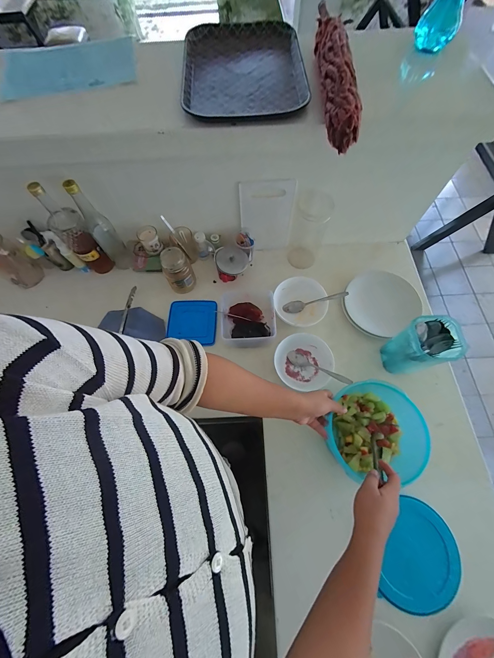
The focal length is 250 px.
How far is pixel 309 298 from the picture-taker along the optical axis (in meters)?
0.720

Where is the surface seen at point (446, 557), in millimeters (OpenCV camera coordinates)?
(393, 450, 501)

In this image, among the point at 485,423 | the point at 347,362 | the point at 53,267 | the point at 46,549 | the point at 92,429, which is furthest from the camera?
the point at 485,423

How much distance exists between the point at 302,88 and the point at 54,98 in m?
0.555

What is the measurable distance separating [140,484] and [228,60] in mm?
811

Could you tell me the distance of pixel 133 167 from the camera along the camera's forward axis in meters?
0.547

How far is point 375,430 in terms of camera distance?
0.587m

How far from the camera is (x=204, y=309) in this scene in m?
0.729

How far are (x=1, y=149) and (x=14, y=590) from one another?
68.8 centimetres

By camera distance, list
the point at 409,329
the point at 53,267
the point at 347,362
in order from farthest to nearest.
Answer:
the point at 53,267, the point at 347,362, the point at 409,329

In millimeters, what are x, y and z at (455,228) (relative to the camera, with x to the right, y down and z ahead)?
(1240, -598, 1517)

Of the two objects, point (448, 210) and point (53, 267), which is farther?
point (448, 210)

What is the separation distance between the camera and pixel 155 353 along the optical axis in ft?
1.065

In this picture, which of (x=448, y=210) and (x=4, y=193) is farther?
(x=448, y=210)

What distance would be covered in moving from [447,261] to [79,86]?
215.1 cm

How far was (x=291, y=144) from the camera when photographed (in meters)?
0.521

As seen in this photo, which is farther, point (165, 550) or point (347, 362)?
point (347, 362)

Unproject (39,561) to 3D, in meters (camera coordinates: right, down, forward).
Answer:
(-0.113, 0.127, 0.139)

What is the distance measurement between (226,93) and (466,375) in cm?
169.3

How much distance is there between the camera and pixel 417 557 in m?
0.511

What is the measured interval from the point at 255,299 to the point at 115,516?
580 mm

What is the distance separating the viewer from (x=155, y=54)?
0.588 m

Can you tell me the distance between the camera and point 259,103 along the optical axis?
0.512 metres
